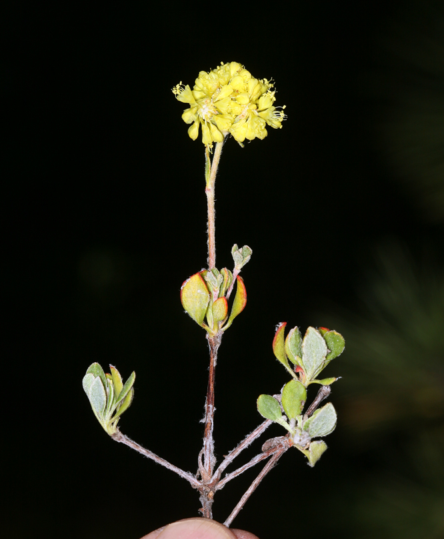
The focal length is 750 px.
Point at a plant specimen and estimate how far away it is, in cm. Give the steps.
Pixel: (217, 305)
Edge pixels: (227, 65), (230, 522)
Span in pixels = √((230 - 227)² + (522 - 65)²) = 457 px
Actual span ≈ 8.9 cm
Distance = focal length · actual span / span in pixels = 750 · 8.9 / 457 = 14.6 cm
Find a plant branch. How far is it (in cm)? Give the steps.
Pixel: (211, 203)
Edge pixels: (209, 269), (217, 142)
Span in pixels = √((217 - 209)² + (269 - 142)²) = 127 px
Actual span ≈ 2.4 cm
Distance = focal length · actual span / span in pixels = 750 · 2.4 / 127 = 14.2 cm
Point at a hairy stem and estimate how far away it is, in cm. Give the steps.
Pixel: (157, 459)
Edge pixels: (113, 434), (201, 485)
Span in pixels = √((201 - 113)² + (485 - 434)²) = 102 px
Actual span ≈ 1.9 cm
Distance = focal length · actual span / span in pixels = 750 · 1.9 / 102 = 14.0 cm
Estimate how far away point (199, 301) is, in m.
0.14
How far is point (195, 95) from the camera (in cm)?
15.1
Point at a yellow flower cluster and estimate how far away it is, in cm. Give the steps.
Pixel: (229, 105)
Edge pixels: (177, 98), (285, 107)
Span in pixels = √((285 - 177)² + (107 - 98)²) = 108 px
Actual span ≈ 2.2 cm
Distance = focal length · actual span / span in pixels = 750 · 2.2 / 108 = 15.3 cm
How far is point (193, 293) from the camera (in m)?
0.14
